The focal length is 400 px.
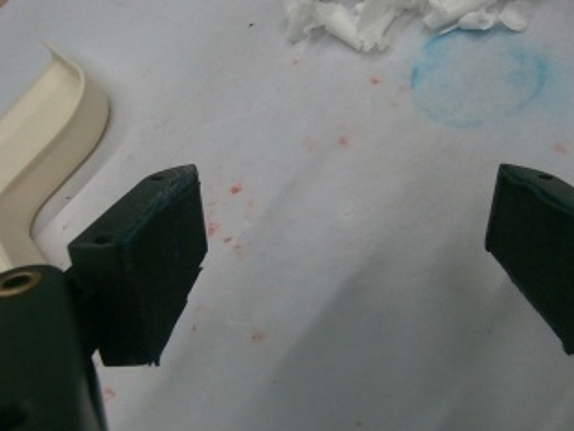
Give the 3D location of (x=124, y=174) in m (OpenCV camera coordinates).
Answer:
(-0.074, -0.019, 0.189)

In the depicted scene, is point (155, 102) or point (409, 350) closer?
point (409, 350)

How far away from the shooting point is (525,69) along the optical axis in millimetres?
129

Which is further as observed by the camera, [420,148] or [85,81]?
[85,81]

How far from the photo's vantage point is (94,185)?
0.194 metres

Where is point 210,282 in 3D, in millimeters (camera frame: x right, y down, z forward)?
(-26, 24, 144)

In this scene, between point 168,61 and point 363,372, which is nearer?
point 363,372

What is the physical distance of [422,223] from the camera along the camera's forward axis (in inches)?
4.77

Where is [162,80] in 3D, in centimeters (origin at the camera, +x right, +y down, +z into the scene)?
(-6.3, -7.0, 21.2)

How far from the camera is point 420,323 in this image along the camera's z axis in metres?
0.109

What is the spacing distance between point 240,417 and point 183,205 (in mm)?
66

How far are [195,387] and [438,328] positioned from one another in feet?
0.253

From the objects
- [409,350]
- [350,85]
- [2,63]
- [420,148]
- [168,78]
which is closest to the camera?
[409,350]

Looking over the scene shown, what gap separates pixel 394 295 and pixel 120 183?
0.134 meters

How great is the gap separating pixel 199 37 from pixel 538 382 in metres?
0.213

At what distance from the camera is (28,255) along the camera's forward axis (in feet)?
0.574

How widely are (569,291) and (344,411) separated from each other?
6.6 centimetres

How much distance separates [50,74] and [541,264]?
276 millimetres

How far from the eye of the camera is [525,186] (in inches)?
3.10

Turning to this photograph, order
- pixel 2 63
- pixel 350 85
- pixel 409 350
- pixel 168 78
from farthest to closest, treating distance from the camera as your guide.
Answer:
1. pixel 2 63
2. pixel 168 78
3. pixel 350 85
4. pixel 409 350

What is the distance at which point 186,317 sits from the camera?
141 millimetres

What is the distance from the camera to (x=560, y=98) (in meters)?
0.120

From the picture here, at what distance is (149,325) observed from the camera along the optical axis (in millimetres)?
82
